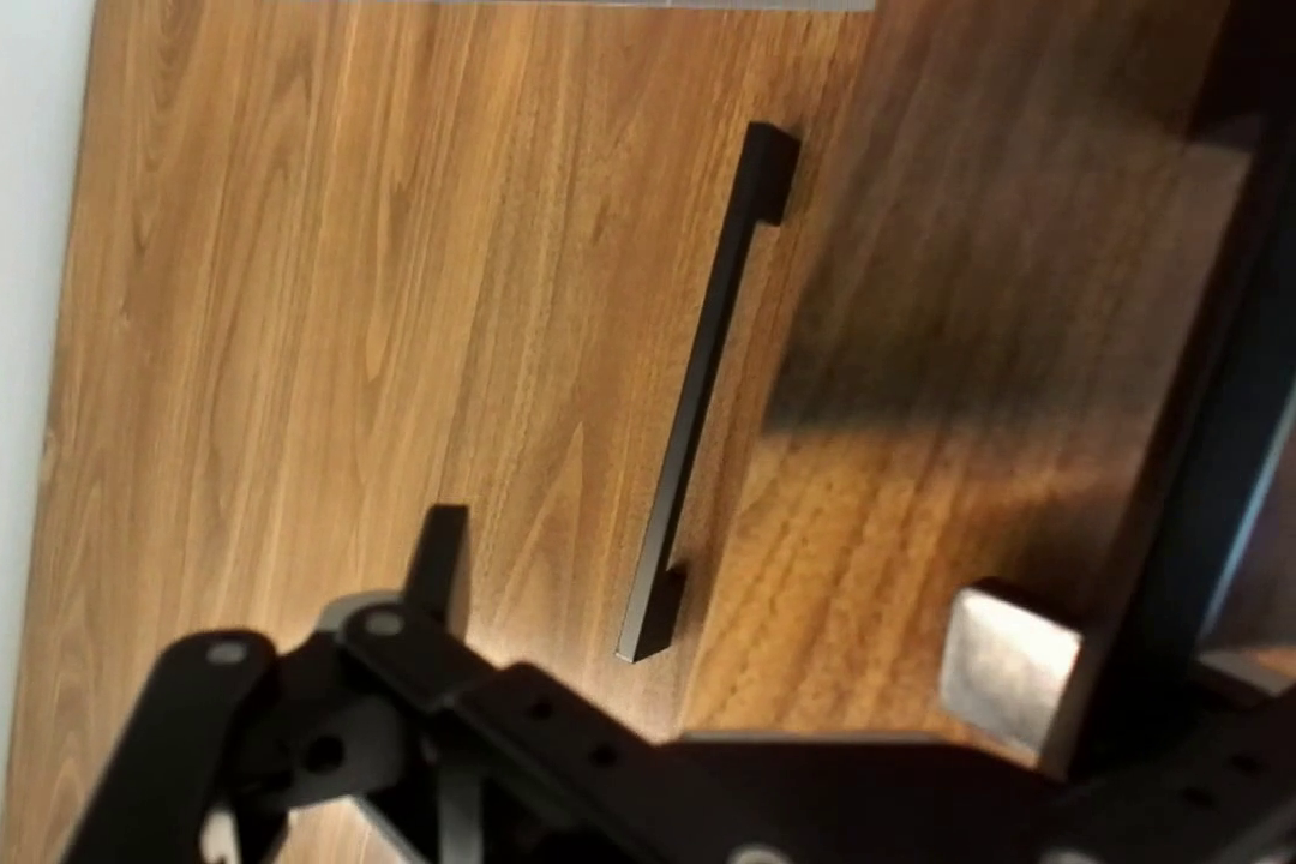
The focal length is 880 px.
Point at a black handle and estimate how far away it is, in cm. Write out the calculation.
Pixel: (695, 395)
Edges: (641, 660), (776, 128)
Apparent size = sqrt((776 - 641)^2 + (660 - 128)^2) = 549 px
True size ≈ 21.7 cm
Depth = focal length * true size / apparent size = 880 * 21.7 / 549 = 34.8 cm
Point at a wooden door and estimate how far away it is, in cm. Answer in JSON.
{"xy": [303, 301], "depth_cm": 51.6}
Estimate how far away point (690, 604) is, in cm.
38.5
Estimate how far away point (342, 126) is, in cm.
49.4
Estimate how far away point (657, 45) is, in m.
0.384
